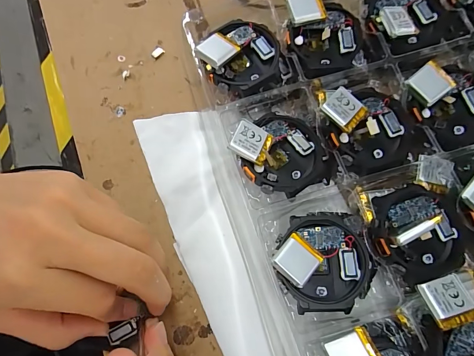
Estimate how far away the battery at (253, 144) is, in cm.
18.6
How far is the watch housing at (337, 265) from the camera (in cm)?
17.5
